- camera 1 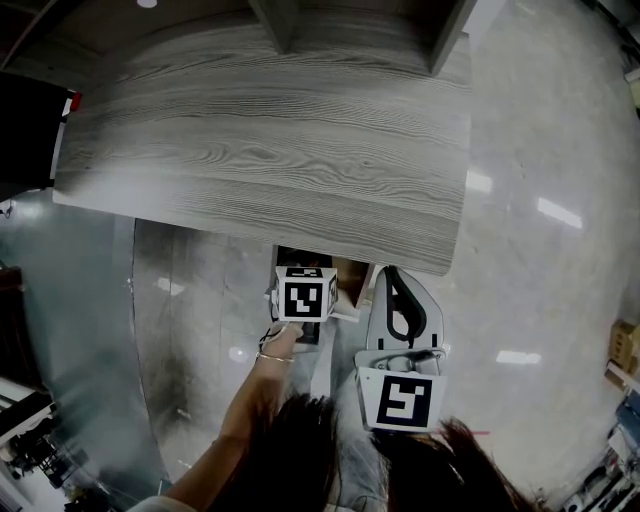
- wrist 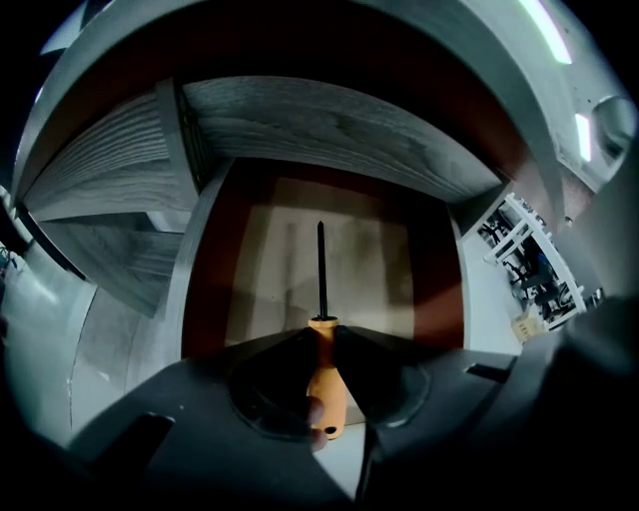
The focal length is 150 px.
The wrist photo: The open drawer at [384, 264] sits 144mm from the camera.
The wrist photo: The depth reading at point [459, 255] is 96mm.
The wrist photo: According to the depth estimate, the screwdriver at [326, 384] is 98mm from the camera.
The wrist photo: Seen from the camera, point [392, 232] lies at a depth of 159mm.
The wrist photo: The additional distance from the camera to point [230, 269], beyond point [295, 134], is 38mm.
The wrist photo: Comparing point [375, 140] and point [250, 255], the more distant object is point [250, 255].
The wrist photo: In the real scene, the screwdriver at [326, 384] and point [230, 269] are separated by 118mm, point to point.
